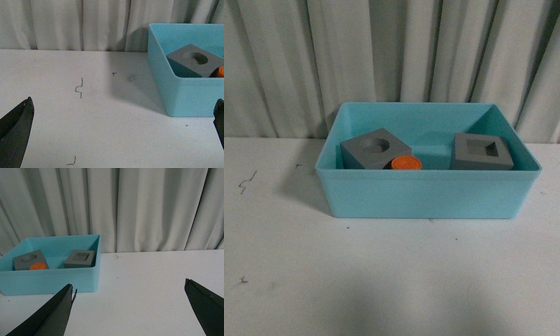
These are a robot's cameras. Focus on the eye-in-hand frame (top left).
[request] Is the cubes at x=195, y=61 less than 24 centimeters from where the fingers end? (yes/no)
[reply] No
